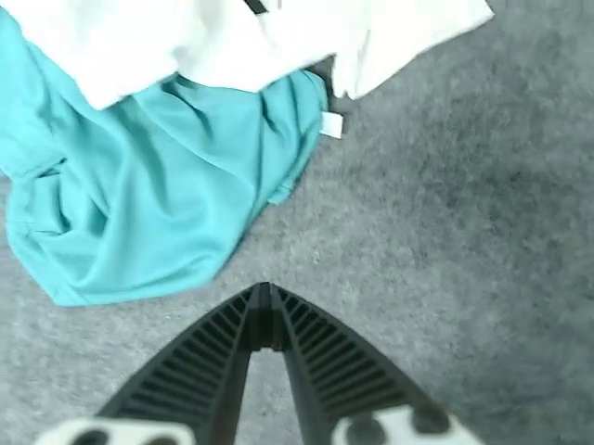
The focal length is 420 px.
- Where along the depth axis is the teal shirt located at (139, 212), counting from the camera? A rough figure will do. Reply in plain English.
- 0.25 metres, roughly.
- Please give distance of the teal shirt located at (139, 212) from the surface at (361, 328). A rough figure will do. Reply in plain English.
- Somewhere around 0.15 metres.
- Tell me how much more distant the surface at (213, 276) is than the surface at (164, 373). A rough figure will do. Reply in plain English.
- 0.16 metres more distance.
- Now find how far the surface at (502, 279) is from the surface at (308, 37). A rough figure will do. Reply in plain English.
- I get 0.18 metres.
